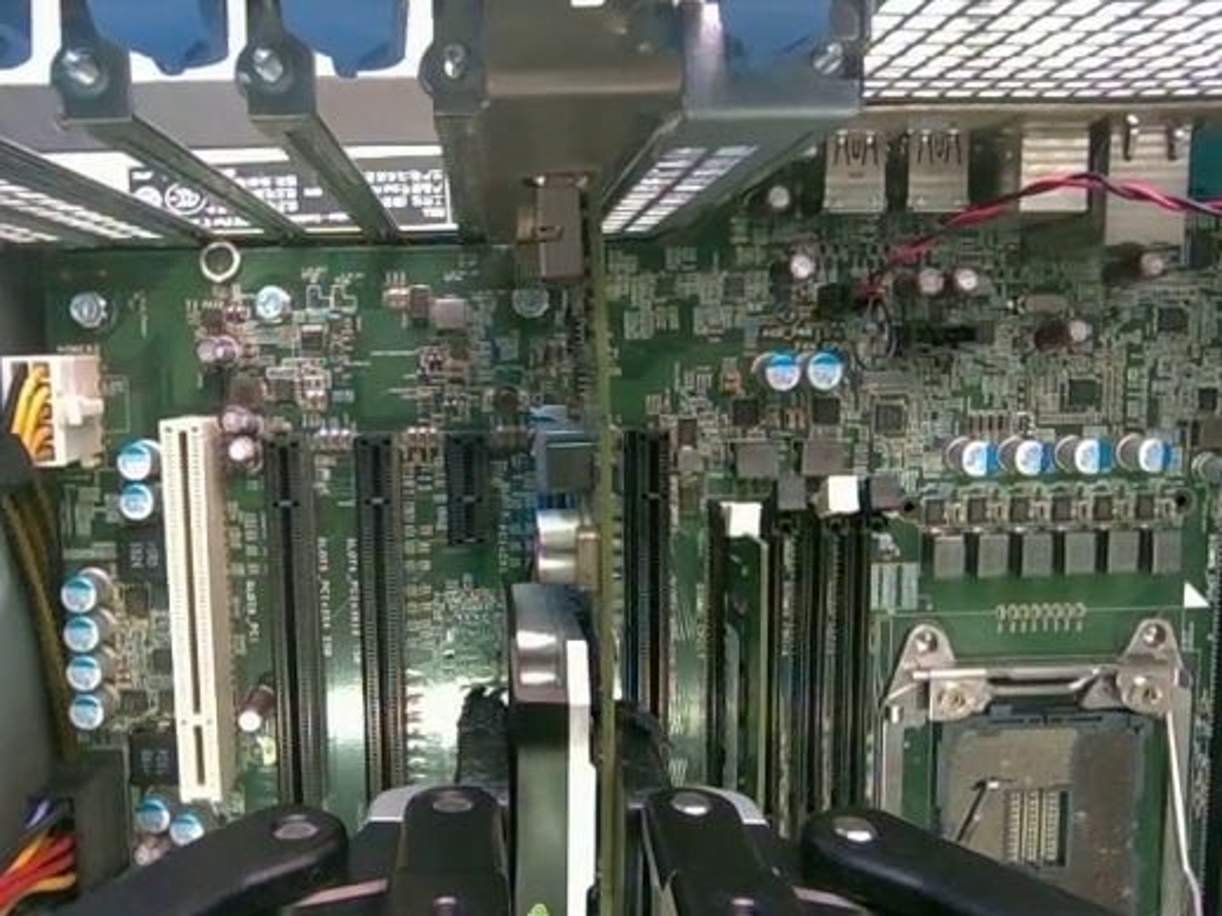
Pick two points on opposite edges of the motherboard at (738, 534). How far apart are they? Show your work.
Physical span ≈ 27.3 cm
Edge pixels: (62, 484), (1217, 571)
Span in pixels = √((1217 − 62)² + (571 − 484)²) = 1158 px
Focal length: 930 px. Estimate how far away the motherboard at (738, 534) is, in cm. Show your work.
Distance = focal length × physical span / span in pixels = 930 × 27.3 / 1158 = 21.9 cm
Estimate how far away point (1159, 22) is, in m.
0.132
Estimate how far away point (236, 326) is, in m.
0.210
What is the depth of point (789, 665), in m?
0.218
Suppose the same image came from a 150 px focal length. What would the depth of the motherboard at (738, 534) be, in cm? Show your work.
Distance = focal length × physical span / span in pixels = 150 × 27.3 / 1158 = 3.5 cm
